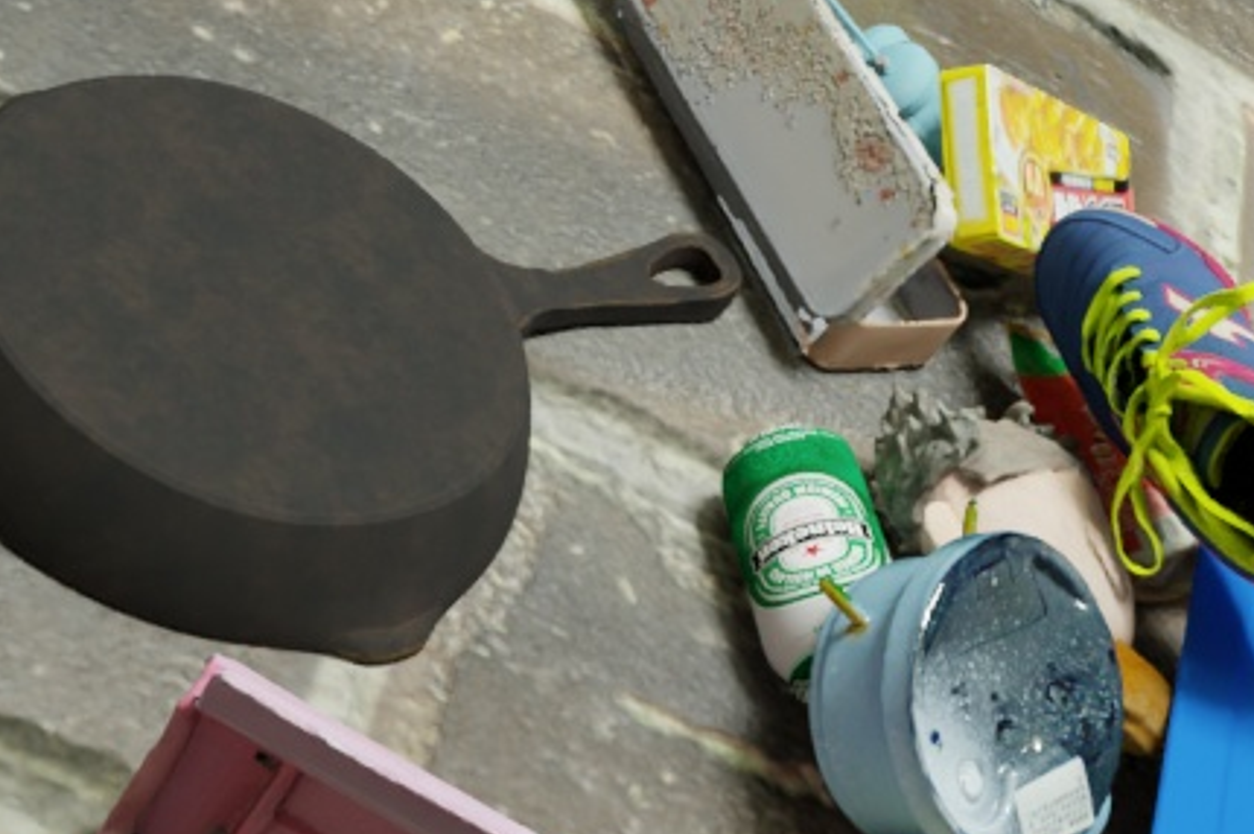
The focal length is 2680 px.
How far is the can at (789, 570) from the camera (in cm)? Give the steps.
Endpoints: (736, 450), (803, 690)
Physical size: about 9.1 cm
Size in pixels = sqrt((803 - 736)^2 + (690 - 450)^2) = 249 px
Depth = focal length * physical size / size in pixels = 2680 * 9.1 / 249 = 97.9 cm
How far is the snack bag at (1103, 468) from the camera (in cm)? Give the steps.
Endpoints: (1017, 316), (1184, 600)
Physical size: about 14.0 cm
Size in pixels = sqrt((1184 - 1017)^2 + (600 - 316)^2) = 329 px
Depth = focal length * physical size / size in pixels = 2680 * 14.0 / 329 = 114.0 cm
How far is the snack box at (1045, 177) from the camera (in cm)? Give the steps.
Endpoints: (1006, 71), (1006, 273)
Physical size: about 8.8 cm
Size in pixels = 273 - 71 = 202 px
Depth = focal length * physical size / size in pixels = 2680 * 8.8 / 202 = 116.8 cm
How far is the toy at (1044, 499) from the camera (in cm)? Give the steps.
Endpoints: (877, 435), (1170, 696)
Physical size: about 15.1 cm
Size in pixels = sqrt((1170 - 877)^2 + (696 - 435)^2) = 392 px
Depth = focal length * physical size / size in pixels = 2680 * 15.1 / 392 = 103.2 cm
